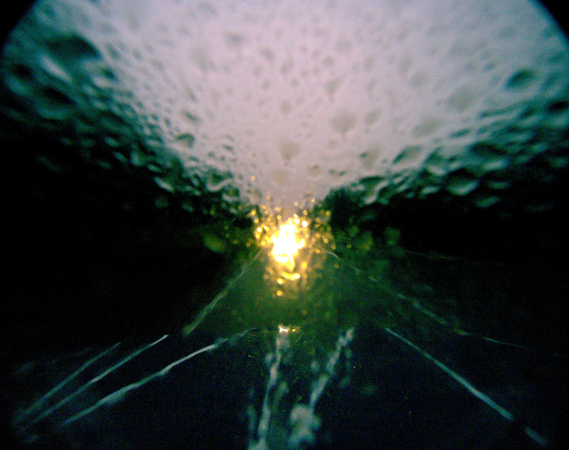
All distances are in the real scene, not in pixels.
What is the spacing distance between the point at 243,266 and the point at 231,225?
61.8 ft

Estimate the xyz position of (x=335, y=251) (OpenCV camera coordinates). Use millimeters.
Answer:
(3019, 1443, 12200)

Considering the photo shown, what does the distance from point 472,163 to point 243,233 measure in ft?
88.5

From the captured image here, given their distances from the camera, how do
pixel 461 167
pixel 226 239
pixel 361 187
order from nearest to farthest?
1. pixel 226 239
2. pixel 461 167
3. pixel 361 187

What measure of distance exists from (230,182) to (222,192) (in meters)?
3.39

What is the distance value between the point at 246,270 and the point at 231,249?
19.7 ft

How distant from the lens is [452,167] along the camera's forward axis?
2052 centimetres

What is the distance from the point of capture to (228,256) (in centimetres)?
1061

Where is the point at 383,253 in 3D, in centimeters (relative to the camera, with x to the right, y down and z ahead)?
(517, 137, 1055)

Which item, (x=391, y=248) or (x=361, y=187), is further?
(x=361, y=187)

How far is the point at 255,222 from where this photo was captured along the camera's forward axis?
45.2 meters

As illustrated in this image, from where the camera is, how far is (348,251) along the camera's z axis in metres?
11.7

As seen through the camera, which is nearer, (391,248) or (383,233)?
(391,248)

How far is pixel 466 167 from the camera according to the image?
22101mm

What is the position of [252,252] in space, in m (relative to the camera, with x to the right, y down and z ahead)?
(-2.21, 1.64, 13.25)

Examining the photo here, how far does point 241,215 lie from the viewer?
30.4m

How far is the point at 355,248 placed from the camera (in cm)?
1312

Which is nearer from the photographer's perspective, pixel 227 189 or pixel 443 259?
pixel 443 259

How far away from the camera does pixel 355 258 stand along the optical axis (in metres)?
9.32

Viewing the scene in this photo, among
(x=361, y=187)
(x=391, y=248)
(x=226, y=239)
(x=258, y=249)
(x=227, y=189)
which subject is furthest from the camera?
(x=361, y=187)

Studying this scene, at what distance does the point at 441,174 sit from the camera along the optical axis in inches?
887

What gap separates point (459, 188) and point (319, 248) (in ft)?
67.0

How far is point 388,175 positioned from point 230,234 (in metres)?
30.5
